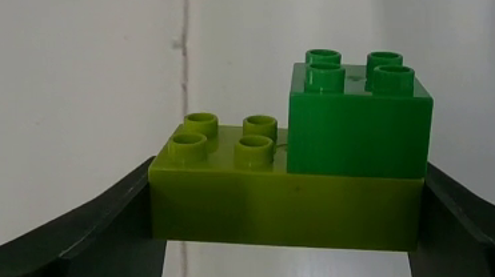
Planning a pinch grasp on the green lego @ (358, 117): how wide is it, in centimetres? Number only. 3.1
